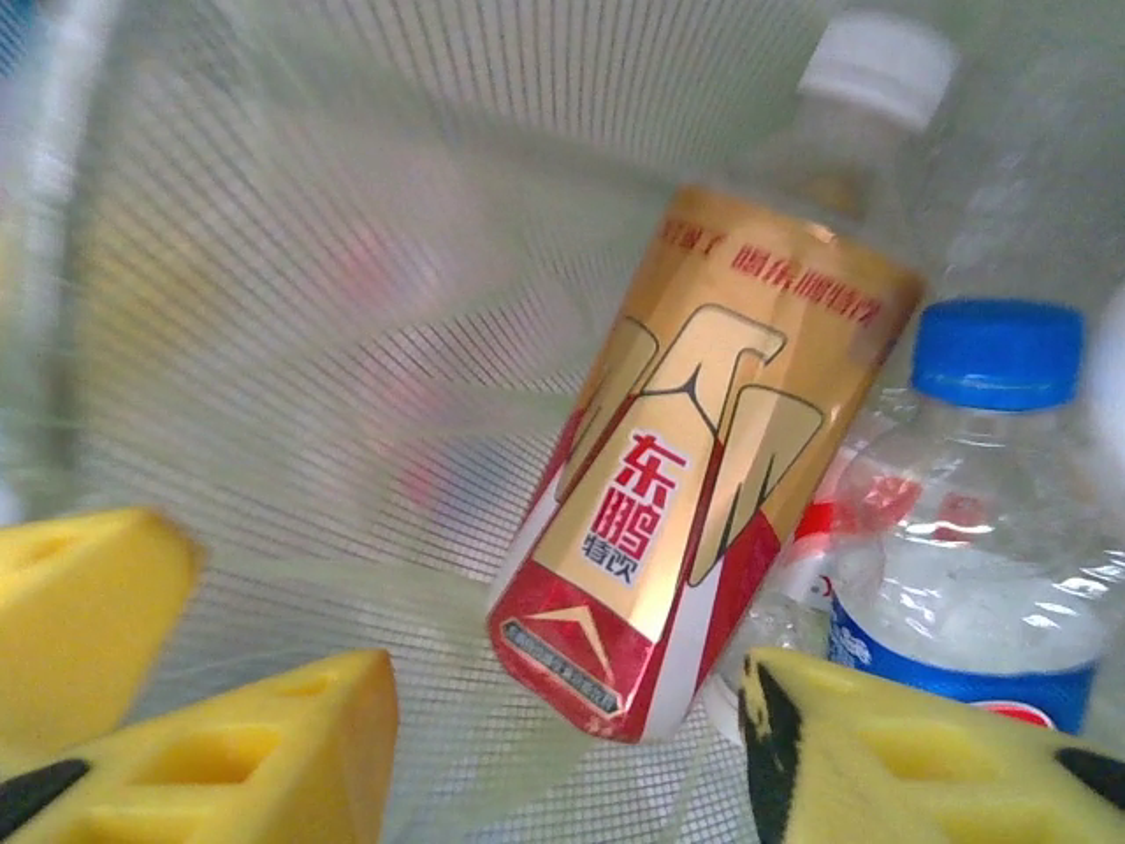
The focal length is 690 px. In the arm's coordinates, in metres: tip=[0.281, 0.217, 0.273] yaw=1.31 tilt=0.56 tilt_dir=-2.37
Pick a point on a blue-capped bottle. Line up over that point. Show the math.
Blue-capped bottle: pixel (985, 530)
Spot straight below the gripper: (726, 518)
Gap right in the image ≈ 0.052 m
Gap up in the image ≈ 0.002 m
Image right, in the arm's axes = (cos(yaw), sin(yaw)) = (cos(1.31), sin(1.31)) = (0.258, 0.966)
Image up, in the arm's axes = (-sin(yaw), cos(yaw)) = (-0.966, 0.258)
Move = gap right × image right + gap up × image up = 0.052 × (0.258, 0.966) + 0.002 × (-0.966, 0.258) = (0.011, 0.051) m
New position = tip + move = (0.281, 0.217) + (0.011, 0.051) = (0.292, 0.268) m
Length of the move = √(0.011² + 0.051²) = 0.052 m
Already lined up (within 0.02 m)? 0.052 ≥ 0.02, so no
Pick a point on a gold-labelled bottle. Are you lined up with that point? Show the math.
Gold-labelled bottle: pixel (695, 458)
Spot straight below the gripper: (726, 518)
Gap right in the image ≈ -0.008 m
Gap up in the image ≈ 0.014 m
Image right, in the arm's axes = (cos(yaw), sin(yaw)) = (cos(1.31), sin(1.31)) = (0.258, 0.966)
Image up, in the arm's axes = (-sin(yaw), cos(yaw)) = (-0.966, 0.258)
Move = gap right × image right + gap up × image up = -0.008 × (0.258, 0.966) + 0.014 × (-0.966, 0.258) = (-0.016, -0.004) m
New position = tip + move = (0.281, 0.217) + (-0.016, -0.004) = (0.265, 0.213) m
Length of the move = √((-0.016)² + (-0.004)²) = 0.016 m
Lined up (within 0.02 m)? 0.016 < 0.02, so yes
